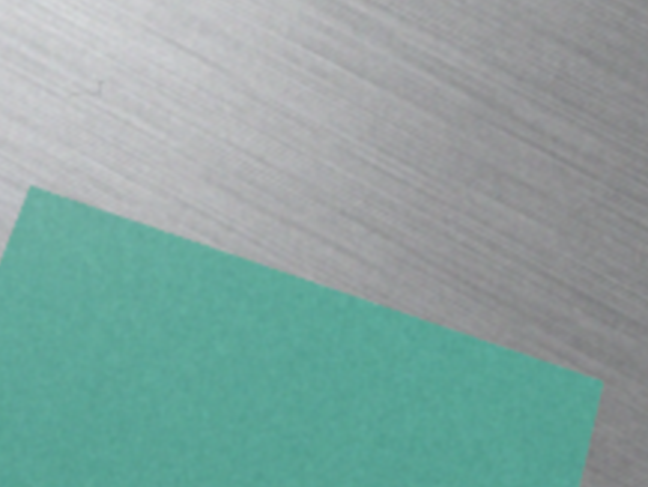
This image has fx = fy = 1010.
**Which of the two, the spot at pixel 458,49 or the spot at pixel 94,216, is further from the camera? Answer in a sentence.**
Looking at the spot at pixel 458,49 and the spot at pixel 94,216, the one further back is the spot at pixel 458,49.

**Is distance camera to the spot at pixel 643,213 smaller than 12 centimetres?**
no

**Depth-wise, which is further back, the spot at pixel 455,165 or the spot at pixel 34,321? Answer in a sentence.**
Between the spot at pixel 455,165 and the spot at pixel 34,321, the object deeper in the scene is the spot at pixel 455,165.

